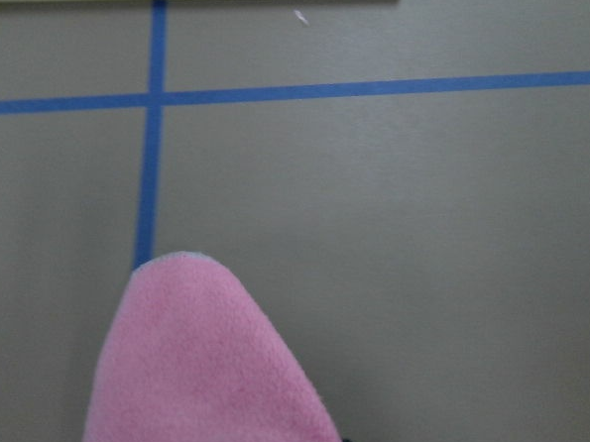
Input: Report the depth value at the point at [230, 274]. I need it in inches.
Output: I'd estimate 9.5 in.
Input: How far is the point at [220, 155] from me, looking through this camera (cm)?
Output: That's 26.5 cm.
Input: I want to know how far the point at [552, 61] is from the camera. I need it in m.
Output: The point at [552, 61] sits about 0.306 m away.
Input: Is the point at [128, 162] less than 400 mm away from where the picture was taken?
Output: yep
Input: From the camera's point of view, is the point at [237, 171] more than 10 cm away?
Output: yep
